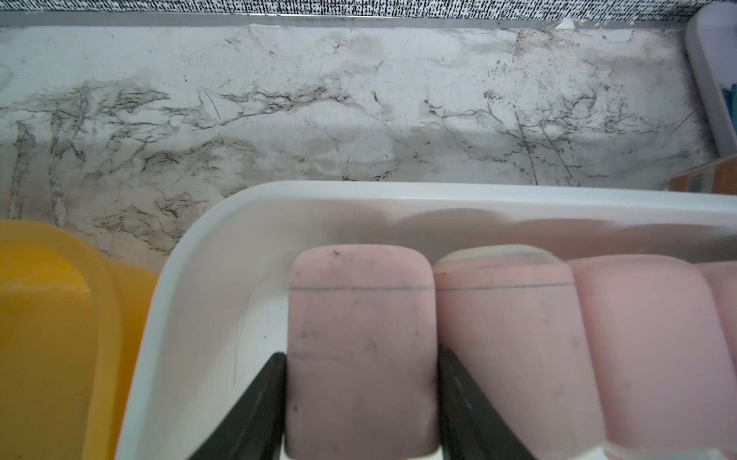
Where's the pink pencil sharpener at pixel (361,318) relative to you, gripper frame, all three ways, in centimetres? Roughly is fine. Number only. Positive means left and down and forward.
+0, -2, +0
